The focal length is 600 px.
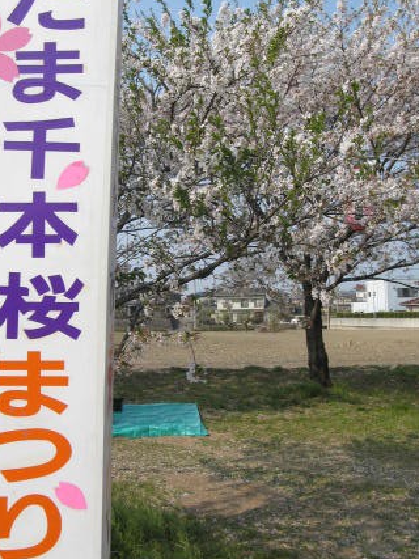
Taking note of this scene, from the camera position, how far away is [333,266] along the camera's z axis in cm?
849

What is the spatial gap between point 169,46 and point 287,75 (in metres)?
2.68

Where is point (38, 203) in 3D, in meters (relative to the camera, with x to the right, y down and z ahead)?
(-0.67, -0.30, 2.34)

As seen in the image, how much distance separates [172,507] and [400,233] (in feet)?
23.3

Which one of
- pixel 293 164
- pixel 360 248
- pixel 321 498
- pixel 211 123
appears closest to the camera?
pixel 293 164

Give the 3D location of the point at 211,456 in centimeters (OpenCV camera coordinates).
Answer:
(2, 222, 767)

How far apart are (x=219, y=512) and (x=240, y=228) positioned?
2595 millimetres

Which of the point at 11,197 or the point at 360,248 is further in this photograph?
the point at 360,248

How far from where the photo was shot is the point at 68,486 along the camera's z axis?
2.29m

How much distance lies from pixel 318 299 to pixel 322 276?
47cm

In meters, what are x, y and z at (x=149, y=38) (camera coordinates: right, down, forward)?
(-0.64, -2.58, 6.37)

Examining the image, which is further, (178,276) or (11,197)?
(178,276)

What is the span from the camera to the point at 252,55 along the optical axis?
5487 millimetres

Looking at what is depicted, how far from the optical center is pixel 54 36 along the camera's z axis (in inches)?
96.0

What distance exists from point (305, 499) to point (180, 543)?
1906 mm

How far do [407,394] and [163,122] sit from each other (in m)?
8.53

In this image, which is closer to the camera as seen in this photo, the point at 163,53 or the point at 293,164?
the point at 293,164

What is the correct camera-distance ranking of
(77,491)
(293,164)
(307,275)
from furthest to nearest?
(307,275), (293,164), (77,491)

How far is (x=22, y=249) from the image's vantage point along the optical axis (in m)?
2.32

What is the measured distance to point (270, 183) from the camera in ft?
15.3

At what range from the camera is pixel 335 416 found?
33.2 ft

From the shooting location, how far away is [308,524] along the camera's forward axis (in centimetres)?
522

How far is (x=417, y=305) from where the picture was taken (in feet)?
196
